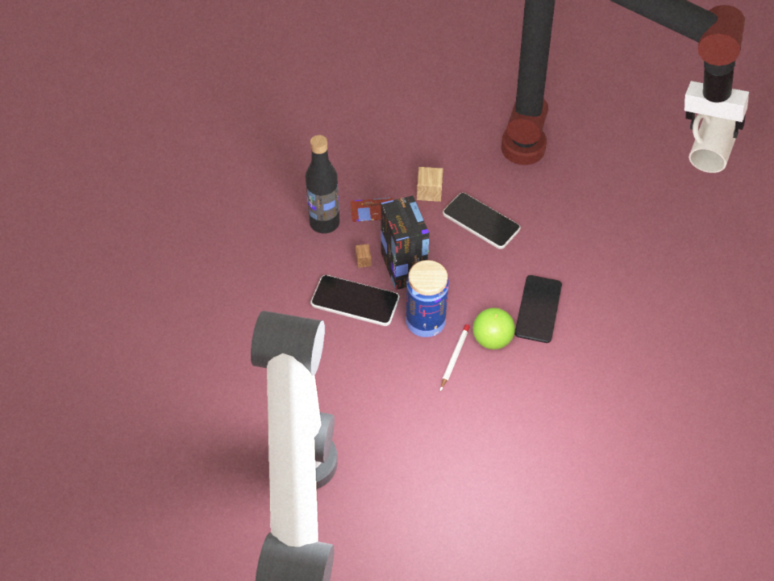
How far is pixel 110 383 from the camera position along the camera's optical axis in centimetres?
196.2

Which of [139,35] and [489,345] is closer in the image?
[489,345]

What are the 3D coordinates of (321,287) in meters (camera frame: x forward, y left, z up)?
(2.073, 0.124, 0.005)

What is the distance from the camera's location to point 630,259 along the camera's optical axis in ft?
6.96

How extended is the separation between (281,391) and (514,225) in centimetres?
82.8

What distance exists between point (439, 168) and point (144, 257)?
604 millimetres

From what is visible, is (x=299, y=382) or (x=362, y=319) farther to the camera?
(x=362, y=319)

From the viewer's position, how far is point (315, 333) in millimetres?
1498

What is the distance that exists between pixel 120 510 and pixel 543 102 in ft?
3.68

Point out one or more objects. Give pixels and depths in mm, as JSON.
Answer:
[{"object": "block", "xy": [363, 256], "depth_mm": 2086}, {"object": "mug", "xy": [712, 143], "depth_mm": 2076}]

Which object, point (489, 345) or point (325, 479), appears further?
point (489, 345)

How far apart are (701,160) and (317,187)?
0.75 metres

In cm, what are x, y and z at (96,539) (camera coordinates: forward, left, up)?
(179.4, 47.3, -40.5)

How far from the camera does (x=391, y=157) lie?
2273 mm

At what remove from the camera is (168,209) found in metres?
2.19

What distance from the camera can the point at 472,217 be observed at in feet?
7.12

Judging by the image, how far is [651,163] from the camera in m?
2.27

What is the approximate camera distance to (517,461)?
6.153 feet
